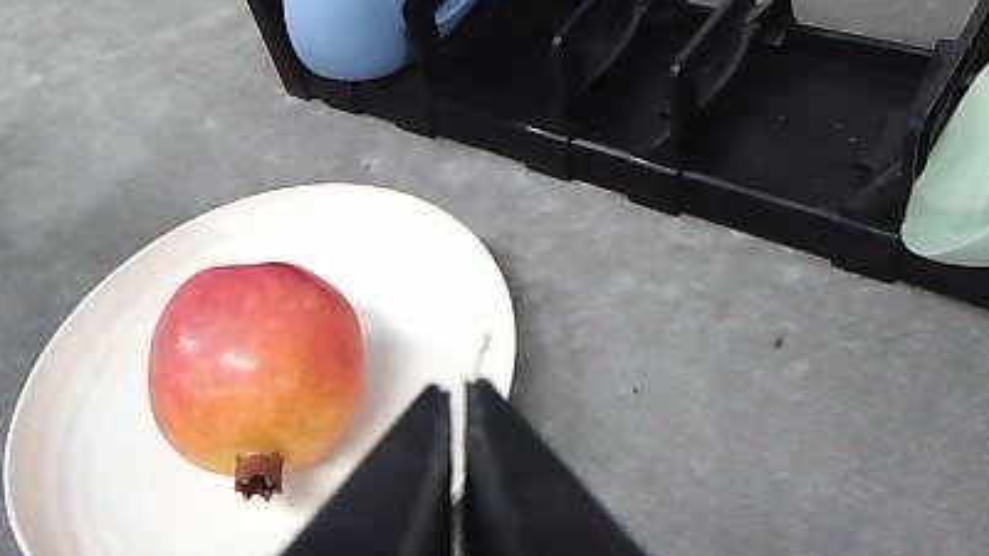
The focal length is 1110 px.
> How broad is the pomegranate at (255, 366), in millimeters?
79 millimetres
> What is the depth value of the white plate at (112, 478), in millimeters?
426 millimetres
